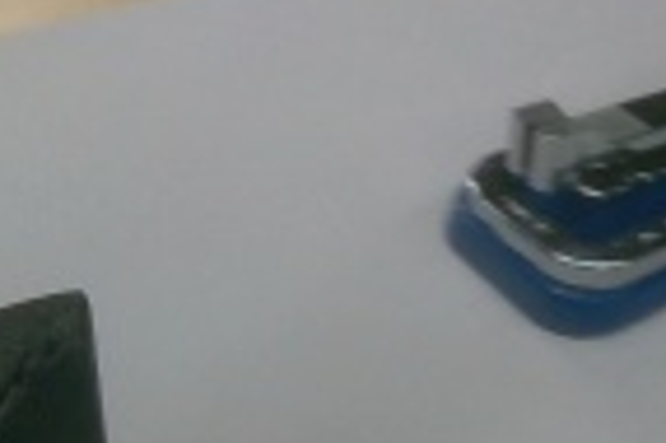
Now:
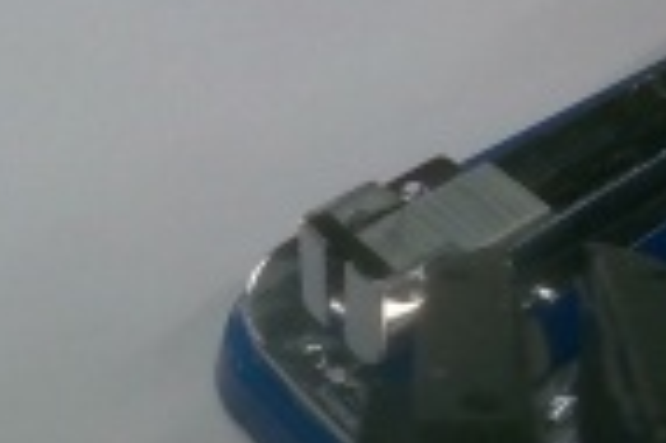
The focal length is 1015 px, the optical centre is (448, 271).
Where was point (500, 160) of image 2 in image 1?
[621, 105]
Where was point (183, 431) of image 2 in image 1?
[424, 256]
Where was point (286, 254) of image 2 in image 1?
[492, 159]
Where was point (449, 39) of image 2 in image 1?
[596, 76]
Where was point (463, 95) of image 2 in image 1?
[603, 107]
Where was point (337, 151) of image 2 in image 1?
hidden
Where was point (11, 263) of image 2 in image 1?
[321, 172]
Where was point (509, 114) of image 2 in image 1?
hidden
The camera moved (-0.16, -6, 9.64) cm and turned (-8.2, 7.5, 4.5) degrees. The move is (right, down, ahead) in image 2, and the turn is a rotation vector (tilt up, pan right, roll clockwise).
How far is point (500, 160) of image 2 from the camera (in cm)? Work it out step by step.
In image 1: (621, 105)
Lens distortion: small
With the camera's turn undone = (621, 105) rotated by (8.2, -7.5, -4.5) degrees = (471, -54)
Parallax in y = -54 - 160 = -214 px
Pixels from centre = -54 - 271 = -325 px
Depth = (focal length * move down - pixels from centre * move ahead) / parallax = (1015 * (-6) - (-325) * 9.64) / (-214) = (-6090 - (-3133)) / (-214) = -2957 / (-214) = 13.8 cm
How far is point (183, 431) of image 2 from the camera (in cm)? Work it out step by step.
In image 1: (424, 256)
Lens distortion: small
With the camera's turn undone = (424, 256) rotated by (8.2, -7.5, -4.5) degrees = (282, 116)
Parallax in y = 116 - 431 = -315 px
Pixels from centre = 116 - 271 = -155 px
Depth = (focal length * move down - pixels from centre * move ahead) / parallax = (1015 * (-6) - (-155) * 9.64) / (-315) = (-6090 - (-1494.2)) / (-315) = -4595.8 / (-315) = 14.6 cm
